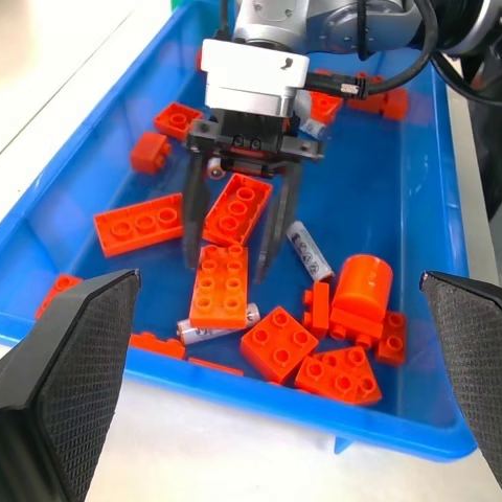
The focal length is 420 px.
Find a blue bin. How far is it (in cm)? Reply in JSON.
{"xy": [411, 263], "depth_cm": 25.2}
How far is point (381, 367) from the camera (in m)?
0.225
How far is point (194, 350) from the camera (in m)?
0.224
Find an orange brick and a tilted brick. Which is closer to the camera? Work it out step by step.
Orange brick: at (221, 286), depth ≈ 22.9 cm
Tilted brick: at (238, 207), depth ≈ 27.6 cm
Comparison: 22.9 < 27.6
Answer: orange brick
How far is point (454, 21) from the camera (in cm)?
25.7
